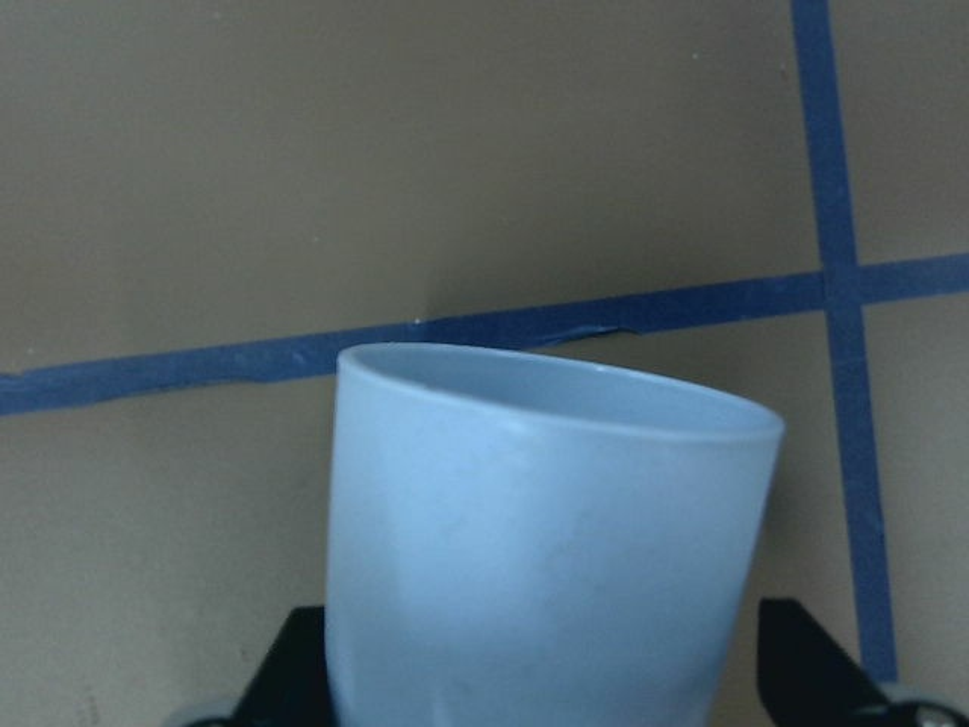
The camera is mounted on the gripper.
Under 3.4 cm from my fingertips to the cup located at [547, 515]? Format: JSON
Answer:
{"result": false}
